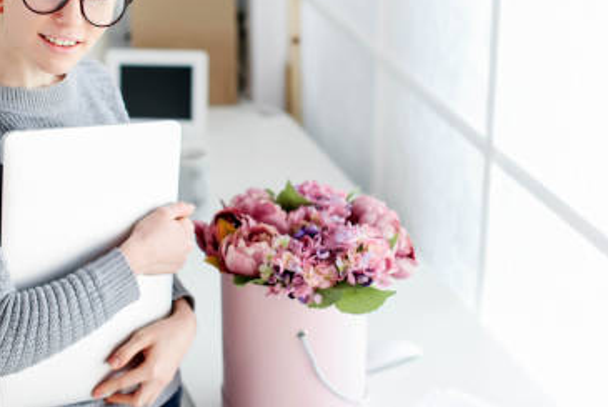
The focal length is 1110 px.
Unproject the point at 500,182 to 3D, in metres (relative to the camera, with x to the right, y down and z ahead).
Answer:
(0.32, -0.03, 1.82)

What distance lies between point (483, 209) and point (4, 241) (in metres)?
0.93

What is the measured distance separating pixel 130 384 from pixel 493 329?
772 millimetres

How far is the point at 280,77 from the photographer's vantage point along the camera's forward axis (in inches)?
112

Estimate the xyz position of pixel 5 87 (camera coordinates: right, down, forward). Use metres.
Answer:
(-0.35, -0.14, 1.29)

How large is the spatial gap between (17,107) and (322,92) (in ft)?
4.83

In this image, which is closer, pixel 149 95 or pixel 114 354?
pixel 114 354

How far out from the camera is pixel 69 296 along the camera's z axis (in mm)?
1248

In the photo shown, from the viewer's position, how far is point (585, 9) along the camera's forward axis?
4.95 feet

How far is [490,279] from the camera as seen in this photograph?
6.26ft

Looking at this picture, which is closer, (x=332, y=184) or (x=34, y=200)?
(x=34, y=200)

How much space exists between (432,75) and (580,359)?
641 mm

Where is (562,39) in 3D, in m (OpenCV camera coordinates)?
(0.37, -0.23, 1.58)

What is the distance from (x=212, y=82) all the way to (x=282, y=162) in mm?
424

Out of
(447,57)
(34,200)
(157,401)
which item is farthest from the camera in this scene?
(447,57)

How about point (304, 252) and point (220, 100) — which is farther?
point (220, 100)

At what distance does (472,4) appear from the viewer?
6.07 feet

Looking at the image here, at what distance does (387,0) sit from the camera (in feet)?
7.32

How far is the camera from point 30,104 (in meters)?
1.31

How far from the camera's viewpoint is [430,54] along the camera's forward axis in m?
2.05

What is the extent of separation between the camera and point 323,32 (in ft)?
8.70

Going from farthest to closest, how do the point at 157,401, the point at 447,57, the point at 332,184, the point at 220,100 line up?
the point at 220,100 → the point at 332,184 → the point at 447,57 → the point at 157,401
